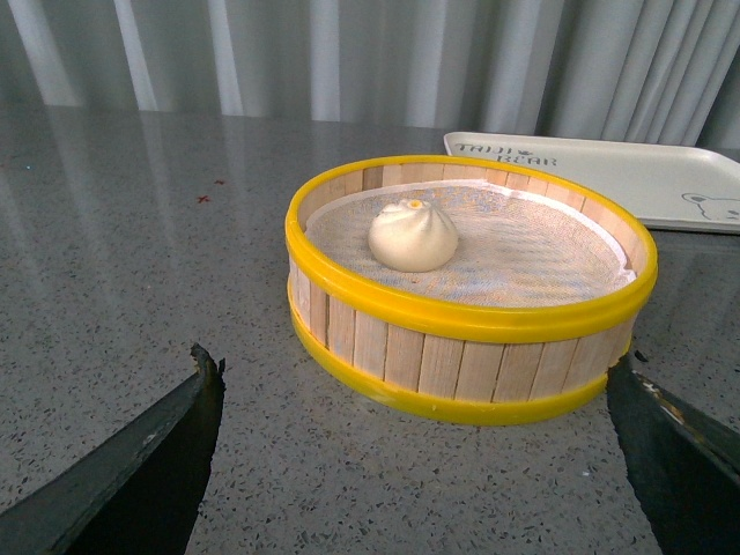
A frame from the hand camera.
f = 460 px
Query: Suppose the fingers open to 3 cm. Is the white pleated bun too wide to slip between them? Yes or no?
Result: yes
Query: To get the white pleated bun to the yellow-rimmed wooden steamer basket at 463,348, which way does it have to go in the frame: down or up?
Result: down
